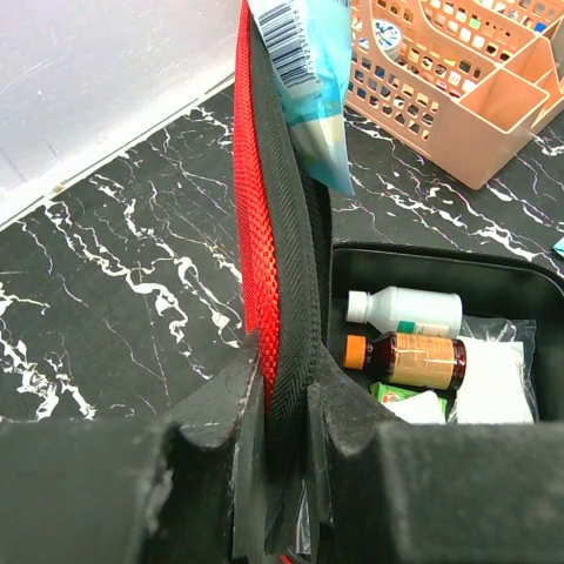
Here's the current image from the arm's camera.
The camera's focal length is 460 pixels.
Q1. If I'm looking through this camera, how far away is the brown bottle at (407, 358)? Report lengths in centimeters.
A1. 38.1 cm.

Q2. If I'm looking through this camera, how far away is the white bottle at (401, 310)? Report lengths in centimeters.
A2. 41.1 cm.

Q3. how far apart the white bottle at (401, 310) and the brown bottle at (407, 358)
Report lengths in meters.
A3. 0.049 m.

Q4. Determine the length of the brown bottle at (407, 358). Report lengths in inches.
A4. 3.9 in.

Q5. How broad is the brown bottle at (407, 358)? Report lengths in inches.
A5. 1.6 in.

